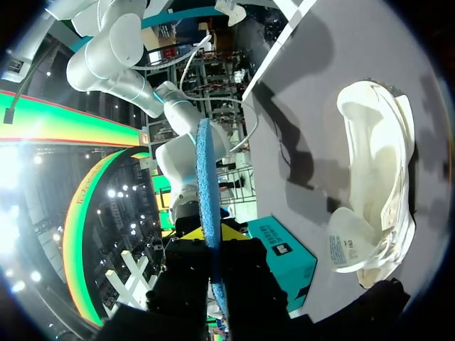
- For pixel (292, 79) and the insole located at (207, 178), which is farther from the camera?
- pixel (292, 79)
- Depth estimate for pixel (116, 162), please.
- about 425.4 cm
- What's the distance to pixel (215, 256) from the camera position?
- about 7.6 cm
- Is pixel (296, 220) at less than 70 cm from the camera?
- yes
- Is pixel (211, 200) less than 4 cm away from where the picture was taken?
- no
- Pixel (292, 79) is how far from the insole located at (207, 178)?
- about 39.6 cm
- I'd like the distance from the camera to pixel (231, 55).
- about 216.1 cm
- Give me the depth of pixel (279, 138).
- about 48.9 cm
